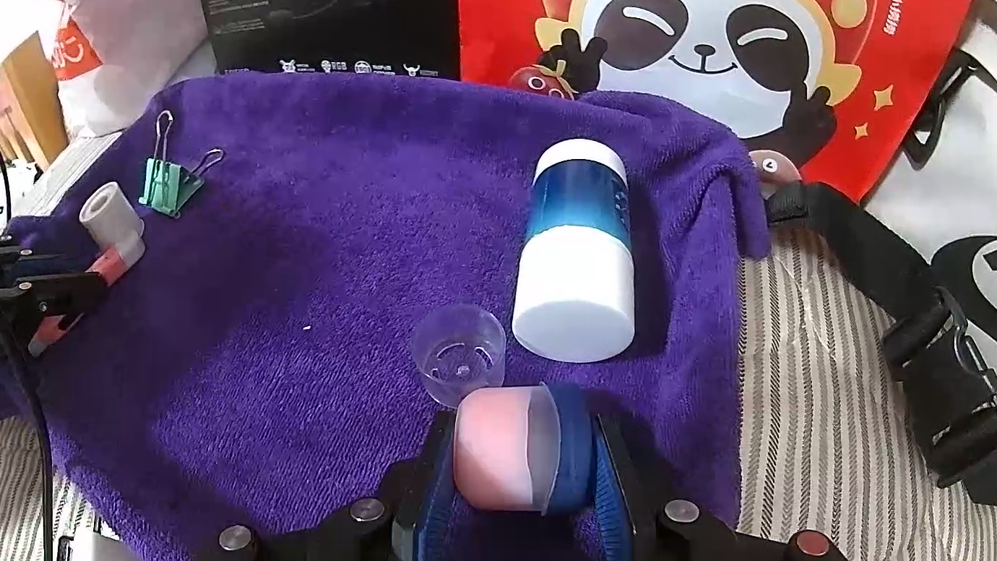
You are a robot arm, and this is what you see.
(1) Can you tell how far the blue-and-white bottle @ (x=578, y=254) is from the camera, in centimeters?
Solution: 12
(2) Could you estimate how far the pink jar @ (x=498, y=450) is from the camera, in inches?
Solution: 4
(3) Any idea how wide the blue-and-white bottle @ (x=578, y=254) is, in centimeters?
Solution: 3
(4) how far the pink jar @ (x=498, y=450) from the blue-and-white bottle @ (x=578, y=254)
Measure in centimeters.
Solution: 6
